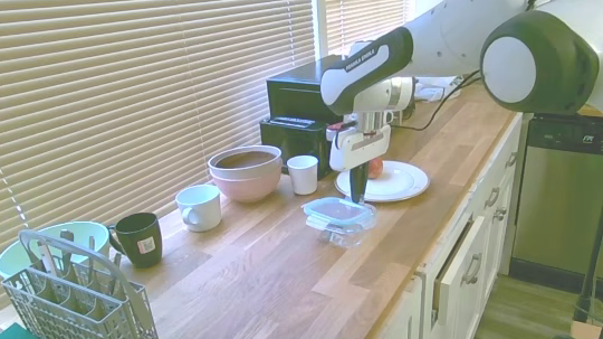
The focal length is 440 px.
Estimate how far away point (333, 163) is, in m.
0.907
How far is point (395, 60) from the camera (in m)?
0.640
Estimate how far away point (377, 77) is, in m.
0.681
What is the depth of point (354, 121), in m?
0.914
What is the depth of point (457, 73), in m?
0.637
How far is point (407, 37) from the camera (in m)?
0.625
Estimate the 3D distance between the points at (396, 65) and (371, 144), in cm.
33.7
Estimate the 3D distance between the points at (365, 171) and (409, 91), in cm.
23.8
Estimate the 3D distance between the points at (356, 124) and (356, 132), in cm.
1.6
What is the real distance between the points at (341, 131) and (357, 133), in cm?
4.2
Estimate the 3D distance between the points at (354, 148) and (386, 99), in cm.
15.1
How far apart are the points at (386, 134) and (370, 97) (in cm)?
23.8
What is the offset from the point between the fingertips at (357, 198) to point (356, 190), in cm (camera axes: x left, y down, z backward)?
0.4, -1.8, 1.9
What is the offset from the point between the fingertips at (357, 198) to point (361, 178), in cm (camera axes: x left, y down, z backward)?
-0.5, -4.5, 3.5
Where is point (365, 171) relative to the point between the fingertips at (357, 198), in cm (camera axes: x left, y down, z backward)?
-1.6, -6.1, 2.6
